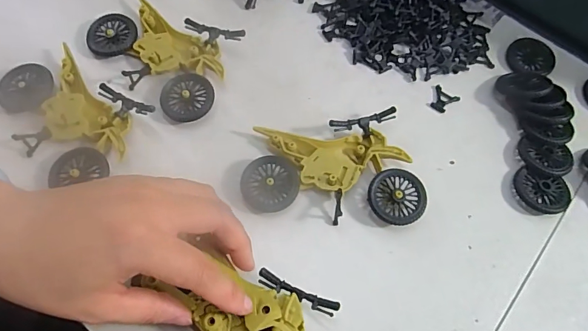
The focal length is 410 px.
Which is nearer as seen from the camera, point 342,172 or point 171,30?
point 342,172

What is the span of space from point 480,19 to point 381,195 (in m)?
0.193

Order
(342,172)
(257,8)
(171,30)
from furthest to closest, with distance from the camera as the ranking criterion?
(257,8) → (171,30) → (342,172)

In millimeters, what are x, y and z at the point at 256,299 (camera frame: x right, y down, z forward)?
(-20, 72, 221)

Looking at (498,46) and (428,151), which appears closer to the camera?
(428,151)

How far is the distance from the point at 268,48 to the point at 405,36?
110mm

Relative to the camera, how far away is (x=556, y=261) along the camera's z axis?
26.9 cm

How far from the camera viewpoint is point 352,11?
0.337 metres

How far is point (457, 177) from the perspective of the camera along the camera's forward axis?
0.289 metres

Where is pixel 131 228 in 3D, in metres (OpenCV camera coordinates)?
(-0.071, 0.027, 0.178)

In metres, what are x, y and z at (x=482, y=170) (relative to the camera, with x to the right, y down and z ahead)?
(0.135, 0.004, 0.292)

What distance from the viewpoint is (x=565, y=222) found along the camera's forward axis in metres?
0.279

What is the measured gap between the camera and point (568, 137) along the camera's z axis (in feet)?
0.975

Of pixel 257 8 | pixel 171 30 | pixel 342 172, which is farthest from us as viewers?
pixel 257 8

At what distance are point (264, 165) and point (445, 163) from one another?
5.08 inches

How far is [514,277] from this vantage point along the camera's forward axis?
26.2 centimetres

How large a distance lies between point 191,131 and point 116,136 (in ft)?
0.163

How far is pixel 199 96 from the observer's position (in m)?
0.292

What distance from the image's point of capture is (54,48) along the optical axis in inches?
12.42

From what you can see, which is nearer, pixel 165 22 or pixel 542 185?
pixel 542 185

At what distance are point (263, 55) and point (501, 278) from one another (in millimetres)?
231

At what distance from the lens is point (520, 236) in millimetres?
275

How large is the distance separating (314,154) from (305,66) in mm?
82
